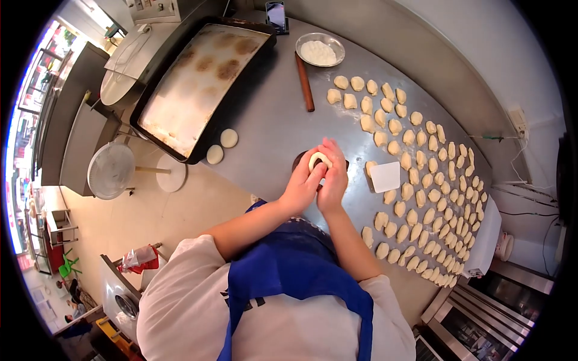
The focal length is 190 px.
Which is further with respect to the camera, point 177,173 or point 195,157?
point 177,173

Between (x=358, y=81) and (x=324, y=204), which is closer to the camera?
(x=324, y=204)

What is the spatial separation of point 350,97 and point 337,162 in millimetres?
400

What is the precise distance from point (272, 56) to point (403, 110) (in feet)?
1.875

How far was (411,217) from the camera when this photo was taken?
0.581m

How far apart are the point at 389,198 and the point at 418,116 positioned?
0.366 metres

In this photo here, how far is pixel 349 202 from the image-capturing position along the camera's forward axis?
2.021 feet

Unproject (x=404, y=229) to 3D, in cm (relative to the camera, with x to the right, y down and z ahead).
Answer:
(44.2, 19.4, 58.8)

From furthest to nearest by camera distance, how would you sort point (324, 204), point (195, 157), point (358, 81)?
1. point (358, 81)
2. point (195, 157)
3. point (324, 204)

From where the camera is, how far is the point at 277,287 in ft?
0.651

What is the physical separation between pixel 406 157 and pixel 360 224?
0.305 m

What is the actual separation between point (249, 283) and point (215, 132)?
0.518 m

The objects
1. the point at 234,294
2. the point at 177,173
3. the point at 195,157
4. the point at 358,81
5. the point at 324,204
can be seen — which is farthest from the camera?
the point at 177,173

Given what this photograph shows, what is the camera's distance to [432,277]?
0.575 metres

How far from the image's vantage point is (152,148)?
118.2cm

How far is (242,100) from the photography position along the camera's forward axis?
2.037ft

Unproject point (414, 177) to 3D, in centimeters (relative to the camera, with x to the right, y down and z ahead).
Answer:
(48.0, -0.4, 58.9)

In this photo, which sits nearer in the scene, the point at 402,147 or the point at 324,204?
the point at 324,204

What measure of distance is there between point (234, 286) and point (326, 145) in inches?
11.49

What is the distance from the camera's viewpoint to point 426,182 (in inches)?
23.21

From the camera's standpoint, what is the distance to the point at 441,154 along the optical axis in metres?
0.590

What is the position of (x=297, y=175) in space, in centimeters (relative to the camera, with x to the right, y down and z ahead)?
(1.6, -0.6, 34.6)

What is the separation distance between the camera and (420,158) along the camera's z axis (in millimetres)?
591
